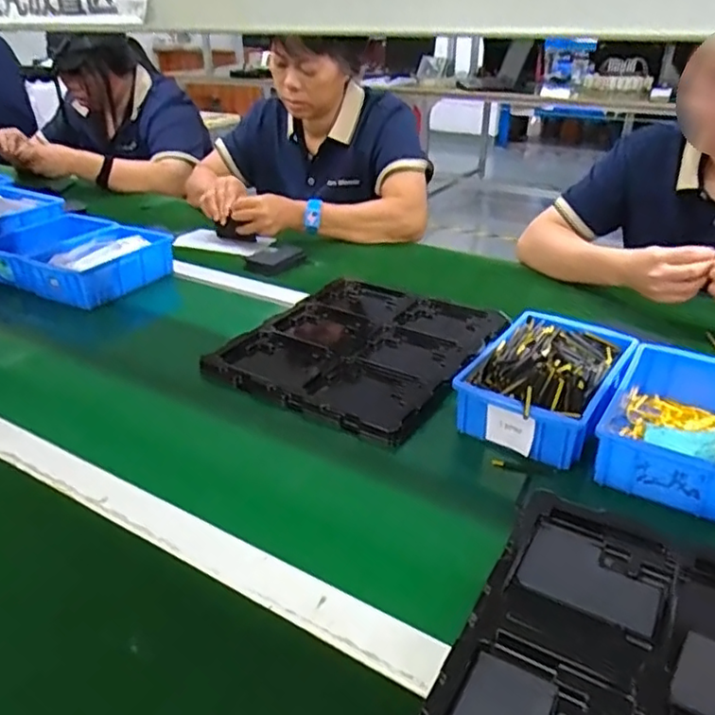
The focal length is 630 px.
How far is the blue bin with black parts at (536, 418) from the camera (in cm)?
69.2
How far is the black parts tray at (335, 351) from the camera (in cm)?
81.5
